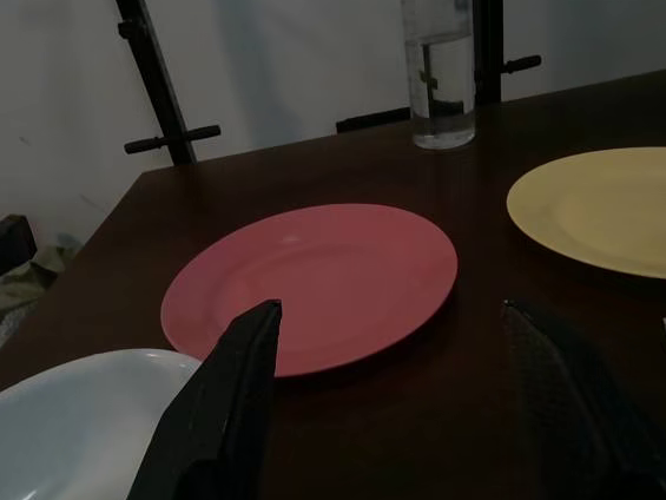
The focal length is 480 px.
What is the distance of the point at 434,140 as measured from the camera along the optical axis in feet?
1.738

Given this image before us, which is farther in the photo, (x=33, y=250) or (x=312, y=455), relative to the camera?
(x=33, y=250)

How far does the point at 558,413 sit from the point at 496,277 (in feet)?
0.759

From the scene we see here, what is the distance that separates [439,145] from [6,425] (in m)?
0.453

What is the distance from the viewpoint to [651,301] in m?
0.255

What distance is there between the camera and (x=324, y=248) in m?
0.375

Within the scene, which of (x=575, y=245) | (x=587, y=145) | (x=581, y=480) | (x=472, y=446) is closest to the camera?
(x=581, y=480)

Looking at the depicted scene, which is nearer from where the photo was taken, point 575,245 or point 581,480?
point 581,480

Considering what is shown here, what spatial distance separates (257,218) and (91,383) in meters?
0.248

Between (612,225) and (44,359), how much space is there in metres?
0.401

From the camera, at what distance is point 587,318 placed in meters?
0.254

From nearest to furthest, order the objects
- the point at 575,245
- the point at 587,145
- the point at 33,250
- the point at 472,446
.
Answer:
the point at 472,446
the point at 575,245
the point at 587,145
the point at 33,250

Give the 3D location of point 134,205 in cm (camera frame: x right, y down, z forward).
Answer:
(-23.0, -5.1, 55.9)

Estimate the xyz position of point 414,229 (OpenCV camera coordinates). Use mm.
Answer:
(61, -15, 358)

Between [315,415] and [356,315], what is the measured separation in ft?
0.246

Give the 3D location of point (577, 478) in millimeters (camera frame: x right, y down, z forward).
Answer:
(38, 35, 73)

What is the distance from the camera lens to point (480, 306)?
28.0 cm

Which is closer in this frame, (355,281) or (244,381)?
(244,381)

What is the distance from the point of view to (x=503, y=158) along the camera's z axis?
469mm

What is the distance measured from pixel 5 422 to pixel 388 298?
20.7 cm

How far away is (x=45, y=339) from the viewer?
0.348 meters

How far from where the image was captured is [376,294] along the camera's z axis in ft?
1.011

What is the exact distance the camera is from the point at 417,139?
0.544 meters
